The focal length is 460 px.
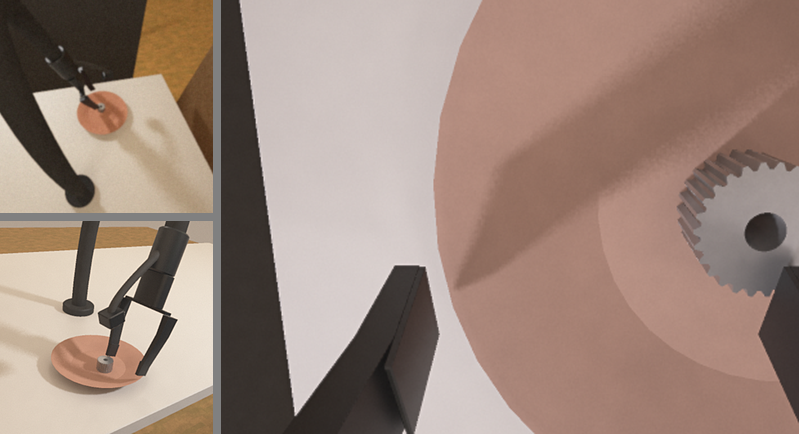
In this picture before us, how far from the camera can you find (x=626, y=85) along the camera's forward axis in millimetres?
121

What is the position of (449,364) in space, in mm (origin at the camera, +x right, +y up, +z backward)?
(-20, -50, -160)

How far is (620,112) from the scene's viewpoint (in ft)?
0.406

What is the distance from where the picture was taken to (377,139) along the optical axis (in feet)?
0.467

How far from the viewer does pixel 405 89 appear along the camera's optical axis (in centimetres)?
13.7

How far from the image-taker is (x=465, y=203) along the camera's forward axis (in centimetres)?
12.3

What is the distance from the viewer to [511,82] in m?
0.115

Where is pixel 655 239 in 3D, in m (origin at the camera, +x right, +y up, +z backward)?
(0.043, -0.007, -0.132)

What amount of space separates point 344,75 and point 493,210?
0.197 ft

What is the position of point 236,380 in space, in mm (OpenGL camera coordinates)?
(-359, -216, -658)

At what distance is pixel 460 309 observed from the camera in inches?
5.11

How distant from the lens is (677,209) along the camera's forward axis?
0.127 metres

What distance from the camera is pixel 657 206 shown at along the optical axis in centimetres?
12.9
